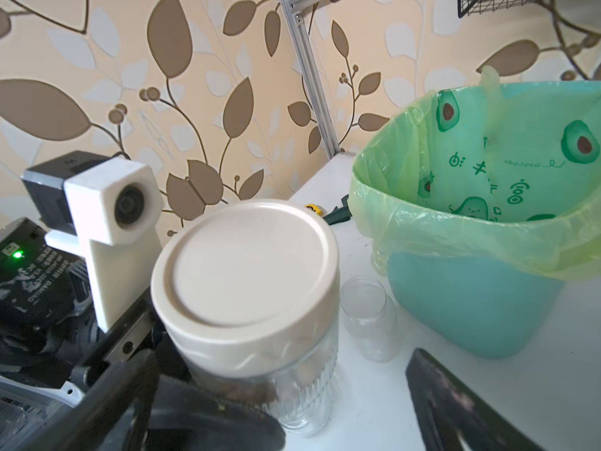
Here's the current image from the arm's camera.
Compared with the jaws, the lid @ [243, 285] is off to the left.
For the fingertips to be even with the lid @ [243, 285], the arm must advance 0.020m.
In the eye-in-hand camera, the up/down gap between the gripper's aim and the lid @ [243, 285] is 0.019m up.
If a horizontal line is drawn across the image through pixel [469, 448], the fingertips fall above it.
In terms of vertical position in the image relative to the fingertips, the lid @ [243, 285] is further up.
